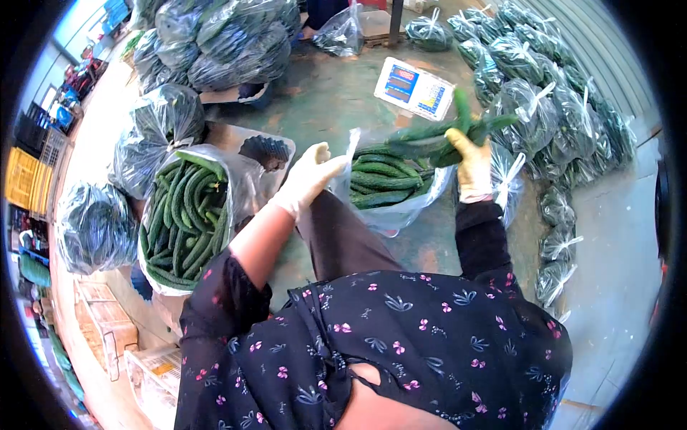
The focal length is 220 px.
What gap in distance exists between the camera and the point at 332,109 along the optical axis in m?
1.01

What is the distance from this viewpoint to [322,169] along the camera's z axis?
1.134 feet

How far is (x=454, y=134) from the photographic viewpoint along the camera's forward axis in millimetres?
306

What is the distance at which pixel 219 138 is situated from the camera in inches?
33.03

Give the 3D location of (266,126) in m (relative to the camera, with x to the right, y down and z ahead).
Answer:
(-0.365, -0.424, 1.016)

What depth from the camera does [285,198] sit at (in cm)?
31.9

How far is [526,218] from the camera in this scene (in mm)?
854

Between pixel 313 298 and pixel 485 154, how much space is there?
349 mm

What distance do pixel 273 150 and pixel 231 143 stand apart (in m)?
0.19

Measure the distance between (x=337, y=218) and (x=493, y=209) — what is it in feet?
1.01

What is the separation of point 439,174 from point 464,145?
27.2 cm

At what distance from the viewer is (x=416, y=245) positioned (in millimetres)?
865

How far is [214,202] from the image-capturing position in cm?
73.4

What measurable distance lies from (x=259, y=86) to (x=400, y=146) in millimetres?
849

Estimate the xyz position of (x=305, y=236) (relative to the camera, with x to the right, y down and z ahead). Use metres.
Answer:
(-0.068, 0.057, 0.457)

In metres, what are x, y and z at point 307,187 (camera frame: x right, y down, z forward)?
(-0.047, -0.033, 0.327)

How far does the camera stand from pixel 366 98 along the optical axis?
3.306 feet
